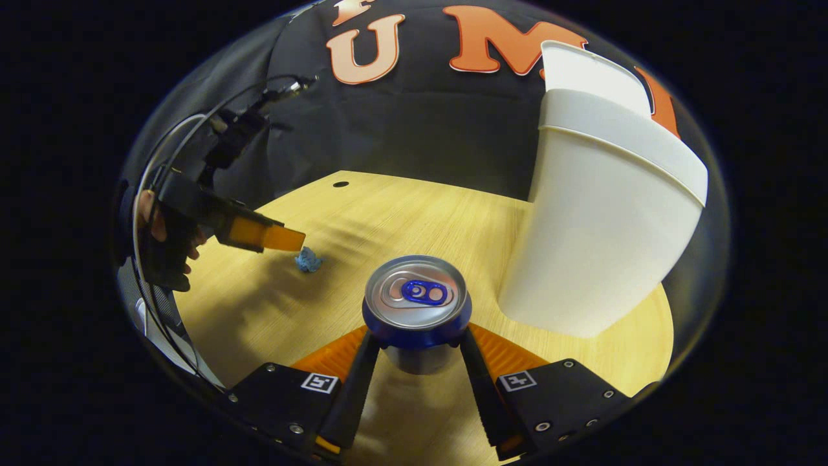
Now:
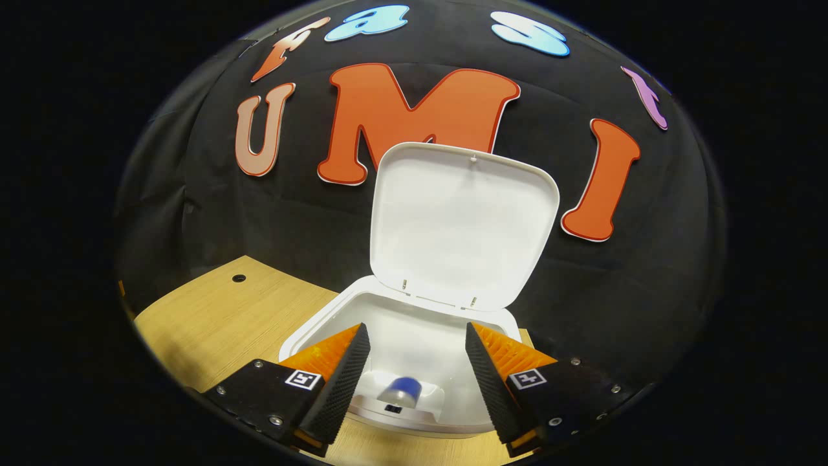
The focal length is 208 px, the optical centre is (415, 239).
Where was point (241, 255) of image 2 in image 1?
[336, 170]
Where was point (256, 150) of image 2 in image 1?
[366, 62]
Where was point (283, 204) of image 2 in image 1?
[404, 99]
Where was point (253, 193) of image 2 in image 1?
[362, 98]
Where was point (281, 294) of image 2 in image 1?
[395, 190]
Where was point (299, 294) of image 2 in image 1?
[416, 187]
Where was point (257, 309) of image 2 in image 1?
[371, 202]
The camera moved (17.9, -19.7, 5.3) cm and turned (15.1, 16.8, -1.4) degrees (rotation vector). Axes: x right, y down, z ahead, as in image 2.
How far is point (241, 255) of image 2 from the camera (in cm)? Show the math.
In image 1: (336, 170)
Lens distortion: too large to triangulate
Depth ≈ 61.1 cm
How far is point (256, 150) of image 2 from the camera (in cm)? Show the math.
In image 1: (366, 62)
Lens distortion: too large to triangulate
Depth ≈ 37.7 cm
